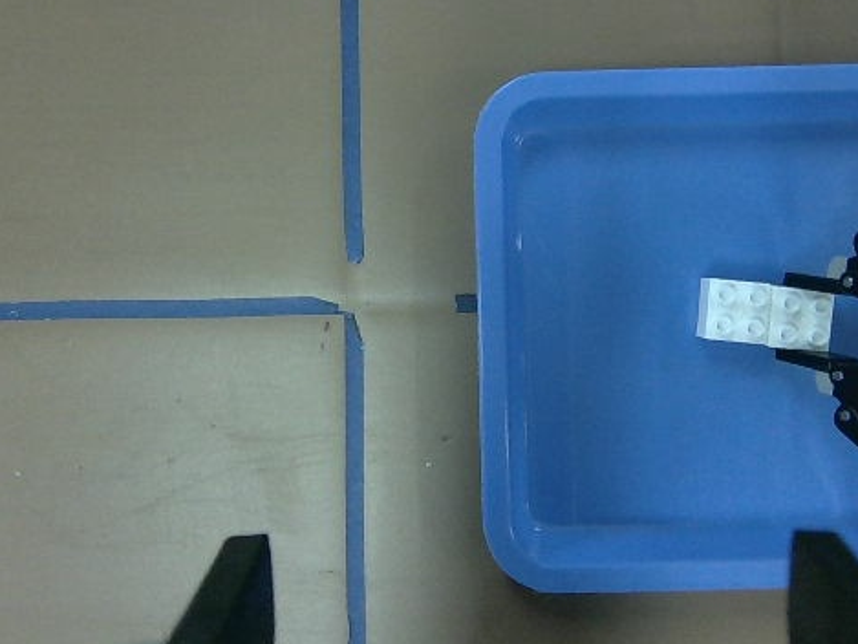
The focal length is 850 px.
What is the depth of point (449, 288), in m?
0.466
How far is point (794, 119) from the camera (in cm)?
46.2
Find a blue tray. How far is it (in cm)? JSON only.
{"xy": [657, 458], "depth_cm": 46.0}
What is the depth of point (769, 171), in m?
0.464
